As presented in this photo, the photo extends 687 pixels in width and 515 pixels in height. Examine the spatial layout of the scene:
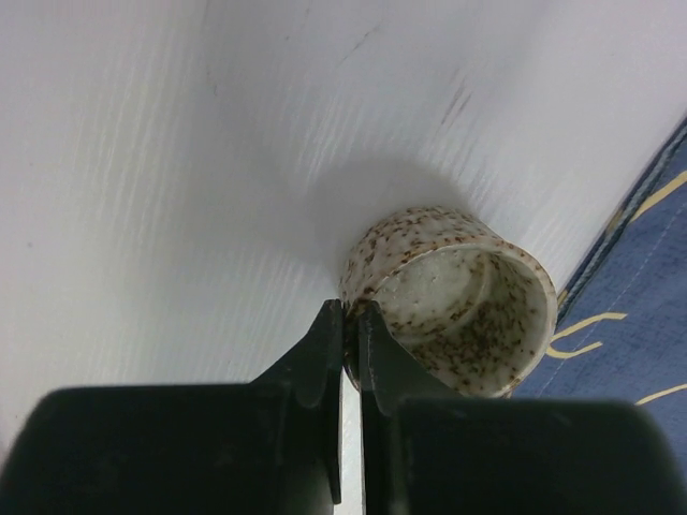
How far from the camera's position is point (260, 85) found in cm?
13.0

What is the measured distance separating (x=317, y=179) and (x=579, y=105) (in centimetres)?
9.4

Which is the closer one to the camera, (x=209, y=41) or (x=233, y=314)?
(x=209, y=41)

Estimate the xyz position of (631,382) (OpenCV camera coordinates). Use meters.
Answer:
(0.144, 0.063, 0.211)

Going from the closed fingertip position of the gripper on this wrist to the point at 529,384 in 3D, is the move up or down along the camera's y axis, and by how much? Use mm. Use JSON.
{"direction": "down", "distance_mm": 42}

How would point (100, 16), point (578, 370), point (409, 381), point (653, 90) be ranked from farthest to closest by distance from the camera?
point (578, 370)
point (653, 90)
point (100, 16)
point (409, 381)

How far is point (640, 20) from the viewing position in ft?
0.44

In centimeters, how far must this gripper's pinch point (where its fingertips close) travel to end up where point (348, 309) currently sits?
1.7

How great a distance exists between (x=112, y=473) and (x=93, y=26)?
132 mm

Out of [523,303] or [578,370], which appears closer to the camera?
[523,303]

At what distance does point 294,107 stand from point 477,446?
0.12m

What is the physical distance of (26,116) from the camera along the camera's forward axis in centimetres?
12.6

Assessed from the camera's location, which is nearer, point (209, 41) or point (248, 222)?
point (209, 41)

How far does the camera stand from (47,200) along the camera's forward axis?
138mm

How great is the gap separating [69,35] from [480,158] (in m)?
0.13

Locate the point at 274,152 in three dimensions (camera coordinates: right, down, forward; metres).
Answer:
(-0.025, -0.035, 0.140)

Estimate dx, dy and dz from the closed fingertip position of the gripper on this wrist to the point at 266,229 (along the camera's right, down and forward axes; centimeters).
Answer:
(-3.1, -3.0, 0.2)

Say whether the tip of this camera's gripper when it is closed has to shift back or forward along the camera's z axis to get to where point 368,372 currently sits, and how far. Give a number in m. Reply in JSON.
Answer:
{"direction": "back", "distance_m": 0.065}

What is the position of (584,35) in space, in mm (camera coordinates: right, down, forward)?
(76, -72, 134)

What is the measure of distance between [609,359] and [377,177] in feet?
0.49

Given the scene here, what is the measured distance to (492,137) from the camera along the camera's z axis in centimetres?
14.6

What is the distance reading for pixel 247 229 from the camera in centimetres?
15.1

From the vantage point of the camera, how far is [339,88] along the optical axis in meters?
0.13

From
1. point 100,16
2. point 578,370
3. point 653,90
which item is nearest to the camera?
point 100,16

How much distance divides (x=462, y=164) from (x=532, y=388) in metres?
0.12

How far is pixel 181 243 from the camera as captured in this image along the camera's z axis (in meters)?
0.15

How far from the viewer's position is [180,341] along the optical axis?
17.0 cm
